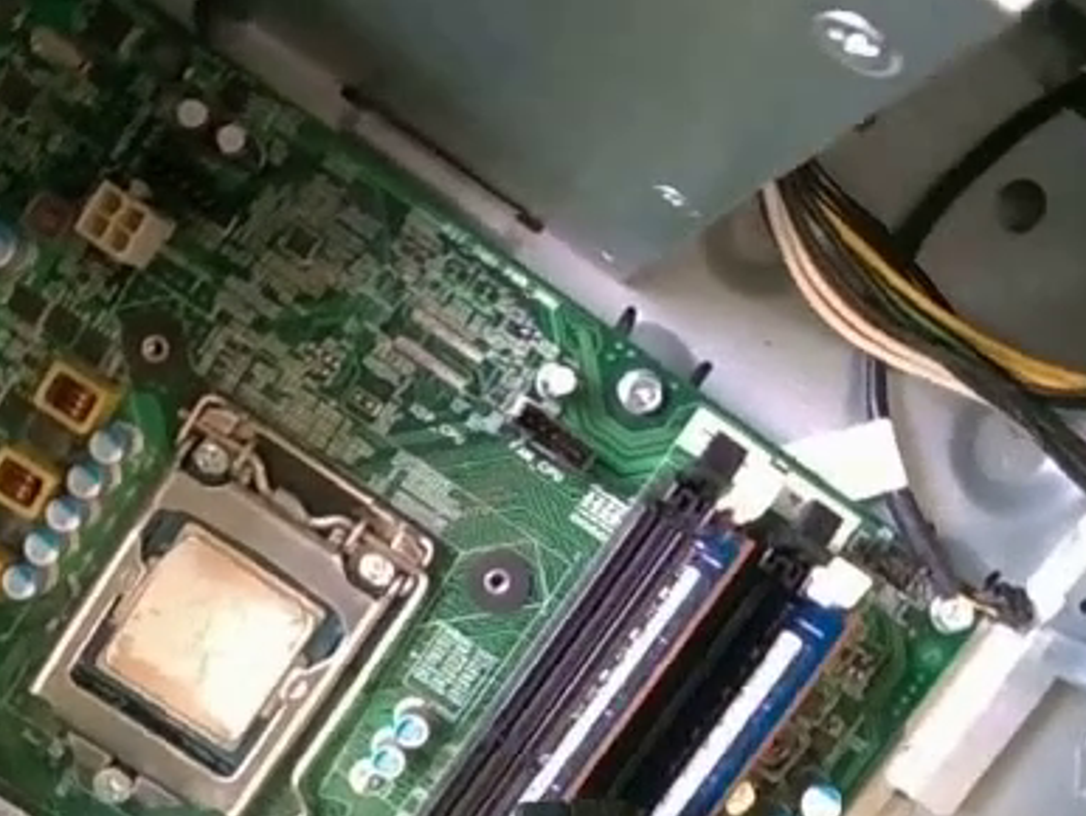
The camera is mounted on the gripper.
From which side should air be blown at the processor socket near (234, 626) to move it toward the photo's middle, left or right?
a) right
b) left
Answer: b
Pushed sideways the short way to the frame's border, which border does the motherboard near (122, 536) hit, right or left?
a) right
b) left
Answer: b
